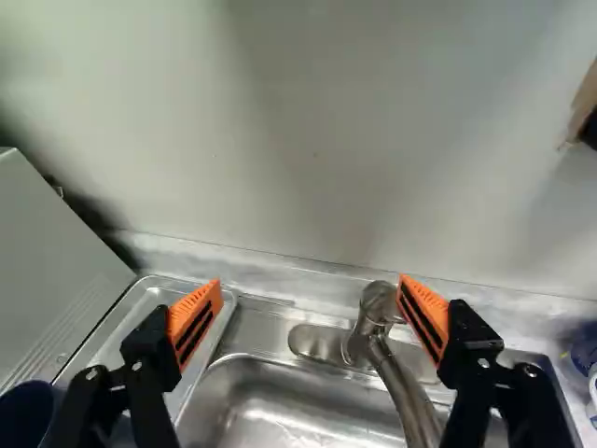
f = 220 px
### Is the tray at x=140, y=303 more in the foreground than the wall at x=279, y=140?
(A) No (B) Yes
(A)

### Give me the range from the camera to the spot at pixel x=343, y=216.
(A) 15 centimetres (B) 3 centimetres (C) 7 centimetres (D) 33 centimetres
(D)

### Seen from the camera, which is farther off, the spot at pixel x=163, y=43 or the spot at pixel x=157, y=143?
(A) the spot at pixel x=157, y=143 (B) the spot at pixel x=163, y=43
(A)

### Measure the straight-line distance from the tray at x=140, y=303 to the wall at x=279, y=140.
(A) 28 centimetres (B) 18 centimetres (C) 11 centimetres (D) 46 centimetres
(D)

### Estimate the distance between the camera and the spot at pixel x=320, y=125.
(A) 24 centimetres (B) 44 centimetres
(A)

### i need the depth for the spot at pixel x=540, y=383
(A) 9 centimetres (B) 3 centimetres (C) 5 centimetres (D) 16 centimetres
(A)

### What is the distance between the camera and the spot at pixel x=390, y=63?
(A) 19 centimetres (B) 28 centimetres
(A)

### Tell me how far into the scene the spot at pixel x=78, y=405 sits, measured from the camera.
(A) 15 centimetres (B) 9 centimetres (C) 5 centimetres
(B)

